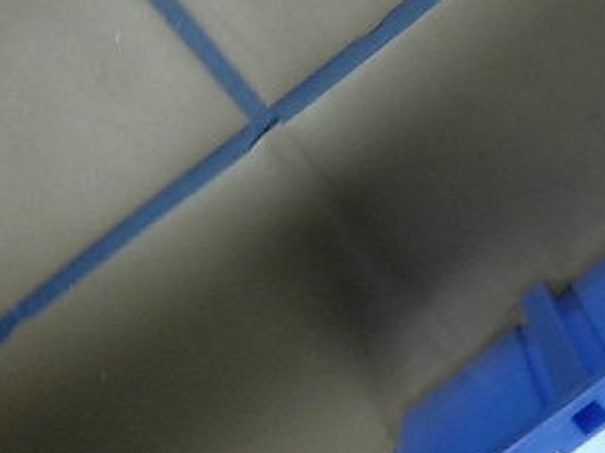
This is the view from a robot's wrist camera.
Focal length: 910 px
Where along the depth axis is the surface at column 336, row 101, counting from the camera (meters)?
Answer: 0.40 m
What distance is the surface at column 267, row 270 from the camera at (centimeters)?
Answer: 42 cm
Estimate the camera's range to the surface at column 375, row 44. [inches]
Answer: 15 in
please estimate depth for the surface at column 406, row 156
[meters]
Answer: 0.40 m
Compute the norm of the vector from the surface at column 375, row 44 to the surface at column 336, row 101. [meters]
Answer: 0.03 m
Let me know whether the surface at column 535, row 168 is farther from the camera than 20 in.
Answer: no
